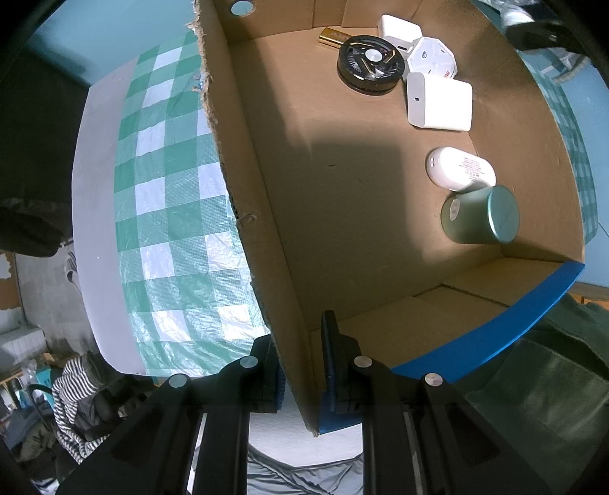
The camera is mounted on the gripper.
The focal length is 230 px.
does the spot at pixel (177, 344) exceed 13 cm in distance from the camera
Yes
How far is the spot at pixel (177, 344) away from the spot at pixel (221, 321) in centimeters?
5.4
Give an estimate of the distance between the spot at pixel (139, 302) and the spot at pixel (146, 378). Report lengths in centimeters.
8.7
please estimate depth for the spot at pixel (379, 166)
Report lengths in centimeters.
17.4
